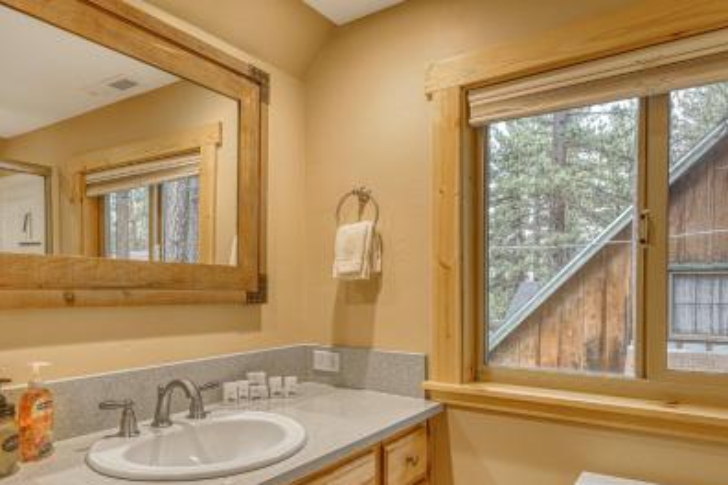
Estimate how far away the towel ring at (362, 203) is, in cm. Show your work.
Edges: (335, 208), (379, 208)
Physical size ~ 15.9 cm
Size in pixels = 379 - 335 = 44 px
Focal length ~ 530 px
Distance from the camera = focal length * physical size / size in pixels = 530 * 15.9 / 44 = 191.5 cm
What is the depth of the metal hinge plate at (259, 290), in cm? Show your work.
Edges: (258, 273), (258, 304)
Physical size ~ 10.8 cm
Size in pixels = 304 - 273 = 31 px
Distance from the camera = focal length * physical size / size in pixels = 530 * 10.8 / 31 = 184.6 cm
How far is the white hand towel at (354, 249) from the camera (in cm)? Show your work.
Edges: (357, 221), (357, 279)
Physical size ~ 20.1 cm
Size in pixels = 279 - 221 = 58 px
Distance from the camera = focal length * physical size / size in pixels = 530 * 20.1 / 58 = 183.7 cm
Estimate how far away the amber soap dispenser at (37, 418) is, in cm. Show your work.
Edges: (36, 361), (35, 460)
Physical size ~ 21.7 cm
Size in pixels = sqrt((36 - 35)**2 + (460 - 361)**2) = 99 px
Distance from the camera = focal length * physical size / size in pixels = 530 * 21.7 / 99 = 116.2 cm
